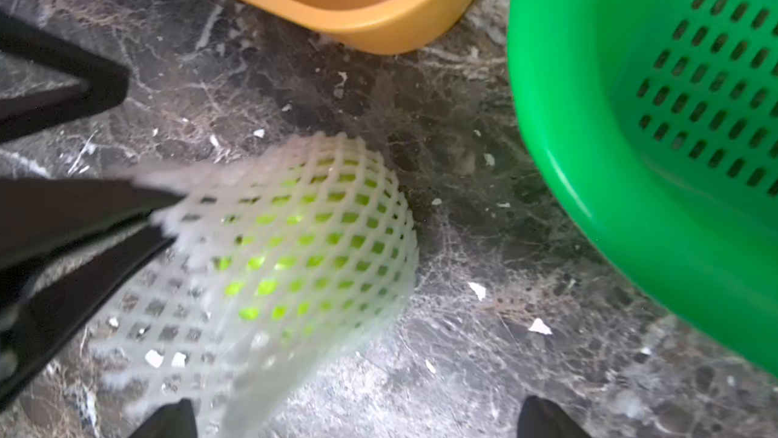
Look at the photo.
Prompt: How far vertically does the green basket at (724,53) sit from the gripper's forward line, in the gripper's own frame in cm? Use a full sentence.
Response: The end-effector-frame vertical offset from the gripper line to the green basket comes out to 6.4 centimetres up.

